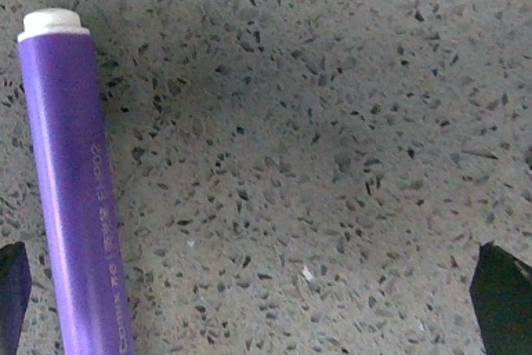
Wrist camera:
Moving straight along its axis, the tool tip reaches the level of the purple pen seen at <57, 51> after 3.2 centimeters.
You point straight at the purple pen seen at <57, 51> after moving 3.7 centimeters left and 3.0 centimeters up.
